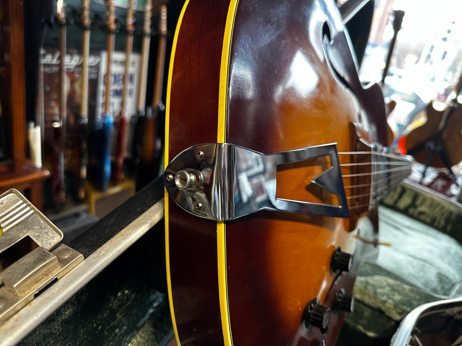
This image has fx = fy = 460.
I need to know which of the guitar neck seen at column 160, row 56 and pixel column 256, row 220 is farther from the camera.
The guitar neck seen at column 160, row 56.
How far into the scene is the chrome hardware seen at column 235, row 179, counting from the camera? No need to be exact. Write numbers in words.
Thirty-nine centimetres.
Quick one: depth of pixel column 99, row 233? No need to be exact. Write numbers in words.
Forty centimetres.
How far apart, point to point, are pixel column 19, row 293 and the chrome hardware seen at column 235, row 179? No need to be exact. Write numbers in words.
Nineteen centimetres.
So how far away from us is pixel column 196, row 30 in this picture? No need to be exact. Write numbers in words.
Forty centimetres.
